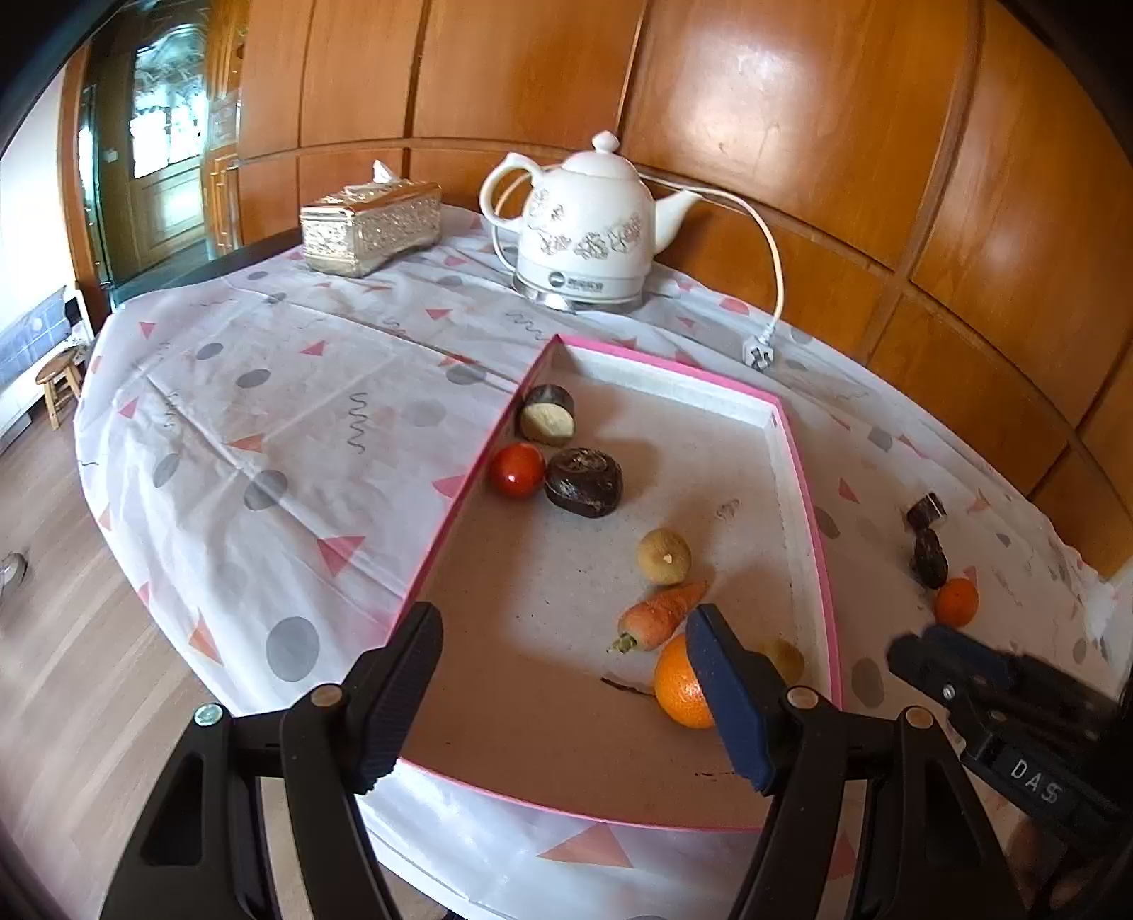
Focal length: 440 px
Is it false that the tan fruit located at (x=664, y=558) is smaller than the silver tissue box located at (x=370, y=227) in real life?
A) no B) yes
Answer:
A
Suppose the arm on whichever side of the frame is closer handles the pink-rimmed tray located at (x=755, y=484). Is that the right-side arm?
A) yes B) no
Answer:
A
